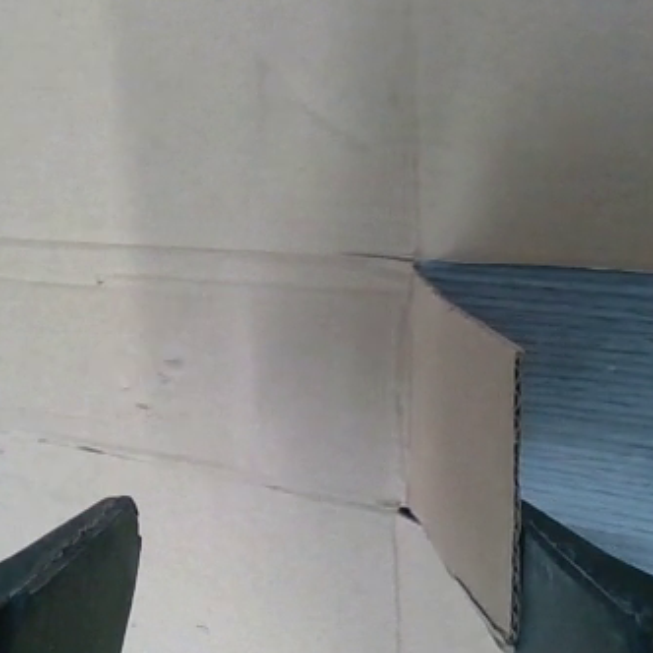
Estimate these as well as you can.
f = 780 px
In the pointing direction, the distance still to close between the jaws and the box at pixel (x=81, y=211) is 8 centimetres.
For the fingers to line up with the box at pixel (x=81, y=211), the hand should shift 6 centimetres to the left.
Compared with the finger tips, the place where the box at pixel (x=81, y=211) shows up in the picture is higher.
